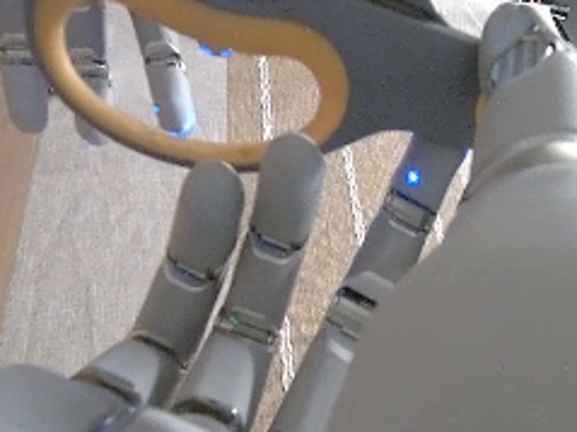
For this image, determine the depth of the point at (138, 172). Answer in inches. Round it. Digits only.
29
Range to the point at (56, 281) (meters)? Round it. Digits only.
0.62
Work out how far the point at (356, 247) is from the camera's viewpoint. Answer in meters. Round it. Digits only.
0.68
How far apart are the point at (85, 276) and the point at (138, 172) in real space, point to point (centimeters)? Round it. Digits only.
15
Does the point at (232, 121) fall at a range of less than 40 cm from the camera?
No.
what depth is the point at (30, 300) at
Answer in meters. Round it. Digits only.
0.61
